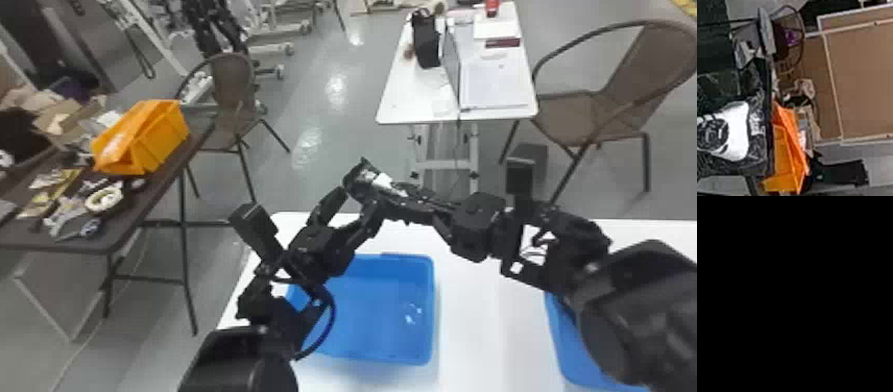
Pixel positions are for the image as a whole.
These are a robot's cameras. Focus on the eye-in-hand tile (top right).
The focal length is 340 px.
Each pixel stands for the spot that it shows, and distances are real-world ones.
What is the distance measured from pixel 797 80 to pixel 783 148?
2.059 metres

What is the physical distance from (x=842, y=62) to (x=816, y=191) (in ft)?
7.804

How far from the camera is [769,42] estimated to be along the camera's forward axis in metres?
1.789

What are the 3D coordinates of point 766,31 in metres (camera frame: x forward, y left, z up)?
(1.754, 0.141, 0.329)

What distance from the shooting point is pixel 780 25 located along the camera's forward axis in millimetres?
2921

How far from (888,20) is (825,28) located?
0.613 metres

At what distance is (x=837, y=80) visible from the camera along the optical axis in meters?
3.470

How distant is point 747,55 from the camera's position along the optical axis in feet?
4.714

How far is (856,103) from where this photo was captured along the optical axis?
3544 millimetres

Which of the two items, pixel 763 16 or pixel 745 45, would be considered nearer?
pixel 745 45

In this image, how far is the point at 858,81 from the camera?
11.353 ft

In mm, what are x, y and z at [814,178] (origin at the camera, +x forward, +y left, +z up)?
(5135, -305, -1242)

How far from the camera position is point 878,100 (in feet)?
11.537

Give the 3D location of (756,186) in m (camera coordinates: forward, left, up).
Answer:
(1.379, 0.156, -0.363)

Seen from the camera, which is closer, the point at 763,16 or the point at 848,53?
the point at 763,16

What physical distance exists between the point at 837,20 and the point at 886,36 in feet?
1.620

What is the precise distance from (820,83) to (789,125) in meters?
2.132

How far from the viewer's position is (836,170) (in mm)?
5166

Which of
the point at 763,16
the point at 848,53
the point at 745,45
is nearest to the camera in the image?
the point at 745,45

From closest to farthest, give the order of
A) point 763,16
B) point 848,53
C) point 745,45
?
point 745,45
point 763,16
point 848,53

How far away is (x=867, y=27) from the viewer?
328.9cm

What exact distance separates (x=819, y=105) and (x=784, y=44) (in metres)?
0.936
